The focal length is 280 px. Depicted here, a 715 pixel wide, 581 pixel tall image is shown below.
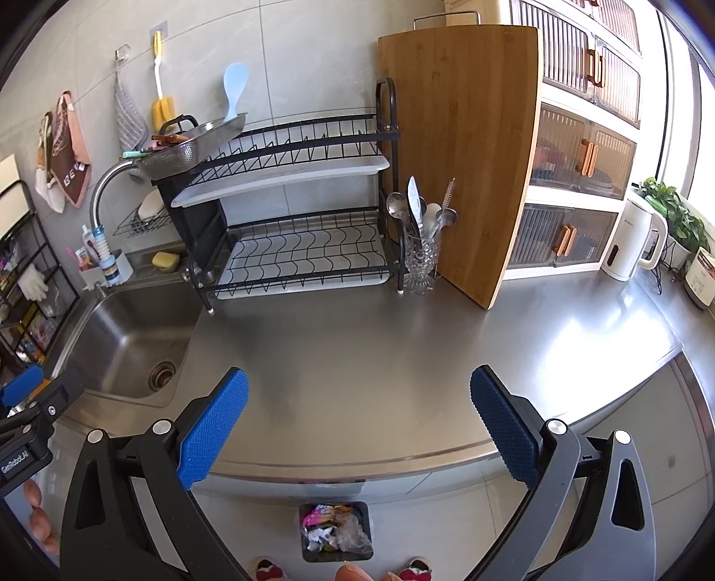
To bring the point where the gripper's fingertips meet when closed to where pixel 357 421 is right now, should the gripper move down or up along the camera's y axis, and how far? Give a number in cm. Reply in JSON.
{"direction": "down", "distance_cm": 14.1}

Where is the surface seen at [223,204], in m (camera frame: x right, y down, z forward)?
(-0.342, -0.230, 0.622)

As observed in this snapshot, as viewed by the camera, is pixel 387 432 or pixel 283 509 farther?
pixel 283 509

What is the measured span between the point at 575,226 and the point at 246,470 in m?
0.772

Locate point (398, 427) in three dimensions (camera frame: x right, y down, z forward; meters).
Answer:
(0.058, 0.184, 0.342)

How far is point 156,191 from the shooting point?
0.491 m

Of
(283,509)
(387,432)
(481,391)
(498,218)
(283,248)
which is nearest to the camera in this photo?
(481,391)

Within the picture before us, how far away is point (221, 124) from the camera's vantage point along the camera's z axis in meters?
0.342

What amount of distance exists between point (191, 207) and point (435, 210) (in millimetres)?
469

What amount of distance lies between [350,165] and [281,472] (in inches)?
17.42

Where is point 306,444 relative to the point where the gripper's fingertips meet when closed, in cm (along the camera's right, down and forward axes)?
(-6.9, 16.8, 20.0)

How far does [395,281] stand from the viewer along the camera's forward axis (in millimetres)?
566

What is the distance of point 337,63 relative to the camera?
429 millimetres

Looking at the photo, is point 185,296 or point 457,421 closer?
point 457,421

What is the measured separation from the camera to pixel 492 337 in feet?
1.451

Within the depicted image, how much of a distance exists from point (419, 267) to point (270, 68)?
20.97 inches

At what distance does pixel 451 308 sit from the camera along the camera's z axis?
501 millimetres

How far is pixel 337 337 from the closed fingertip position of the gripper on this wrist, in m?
0.344

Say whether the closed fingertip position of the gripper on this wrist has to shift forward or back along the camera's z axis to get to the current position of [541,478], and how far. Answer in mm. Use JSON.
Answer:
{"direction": "back", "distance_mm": 85}

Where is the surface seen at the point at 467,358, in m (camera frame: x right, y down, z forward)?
(0.182, 0.107, 0.417)

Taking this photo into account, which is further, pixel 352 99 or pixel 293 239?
pixel 293 239

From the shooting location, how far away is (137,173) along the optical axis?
0.486 meters

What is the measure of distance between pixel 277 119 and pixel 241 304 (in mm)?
415

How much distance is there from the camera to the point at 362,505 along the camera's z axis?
23.72 inches

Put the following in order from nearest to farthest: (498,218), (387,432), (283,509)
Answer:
(387,432) → (498,218) → (283,509)

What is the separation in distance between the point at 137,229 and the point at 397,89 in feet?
2.080

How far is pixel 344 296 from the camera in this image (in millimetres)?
542
